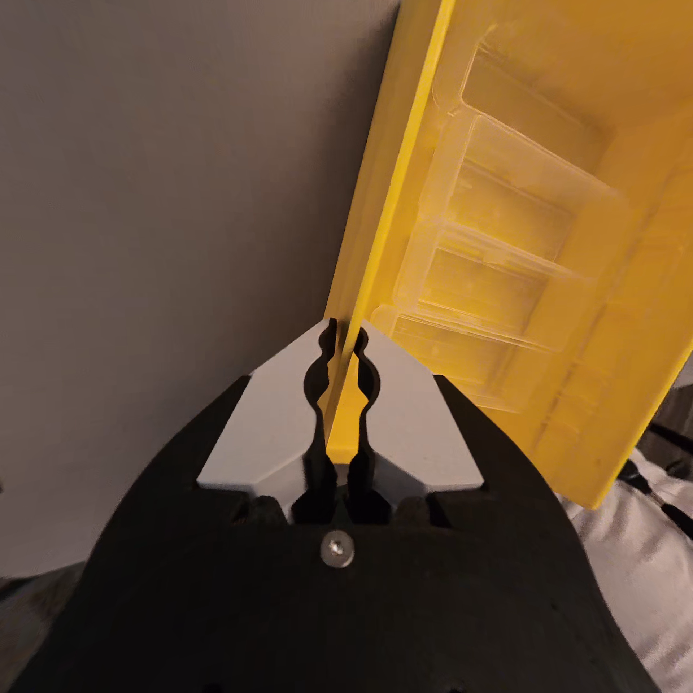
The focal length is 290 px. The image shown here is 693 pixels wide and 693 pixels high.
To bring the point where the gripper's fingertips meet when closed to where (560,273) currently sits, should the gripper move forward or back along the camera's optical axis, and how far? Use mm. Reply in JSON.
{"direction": "forward", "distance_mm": 83}

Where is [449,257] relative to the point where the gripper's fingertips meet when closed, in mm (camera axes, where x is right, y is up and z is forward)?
(78, 53, 66)

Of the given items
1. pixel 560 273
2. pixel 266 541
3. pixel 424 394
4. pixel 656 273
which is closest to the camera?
pixel 266 541

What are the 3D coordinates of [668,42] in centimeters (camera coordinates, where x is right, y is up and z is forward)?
(16.8, 15.8, 15.2)

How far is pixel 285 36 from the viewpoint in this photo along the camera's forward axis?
0.522 feet

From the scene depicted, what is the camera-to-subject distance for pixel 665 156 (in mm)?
190

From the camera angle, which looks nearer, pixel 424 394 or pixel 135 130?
pixel 424 394

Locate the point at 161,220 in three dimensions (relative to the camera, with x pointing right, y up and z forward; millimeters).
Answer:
(-109, 74, 171)

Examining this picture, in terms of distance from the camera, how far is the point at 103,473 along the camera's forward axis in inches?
8.27

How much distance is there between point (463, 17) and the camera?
15.9 centimetres

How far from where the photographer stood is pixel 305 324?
0.214 m

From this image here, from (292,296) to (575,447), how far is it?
23.6 cm

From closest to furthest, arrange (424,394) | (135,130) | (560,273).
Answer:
(424,394)
(135,130)
(560,273)

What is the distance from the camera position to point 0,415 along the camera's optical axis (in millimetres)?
182

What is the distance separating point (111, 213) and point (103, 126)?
42 millimetres

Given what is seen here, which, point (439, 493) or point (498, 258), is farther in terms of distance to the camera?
point (498, 258)

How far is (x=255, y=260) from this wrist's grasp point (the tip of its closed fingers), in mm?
83

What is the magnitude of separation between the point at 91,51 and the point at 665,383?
0.364 meters

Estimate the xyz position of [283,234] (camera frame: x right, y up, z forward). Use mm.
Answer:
(-41, 73, 191)

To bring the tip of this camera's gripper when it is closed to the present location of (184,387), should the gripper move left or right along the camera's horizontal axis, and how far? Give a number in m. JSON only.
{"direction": "left", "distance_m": 0.114}

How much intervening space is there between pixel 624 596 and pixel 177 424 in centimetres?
46.0

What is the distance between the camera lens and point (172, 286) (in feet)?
0.603

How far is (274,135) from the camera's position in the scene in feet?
0.565

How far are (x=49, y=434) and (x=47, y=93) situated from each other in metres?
0.196

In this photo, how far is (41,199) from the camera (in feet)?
0.508

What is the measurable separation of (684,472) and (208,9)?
2.853 m

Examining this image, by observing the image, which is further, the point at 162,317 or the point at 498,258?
the point at 498,258
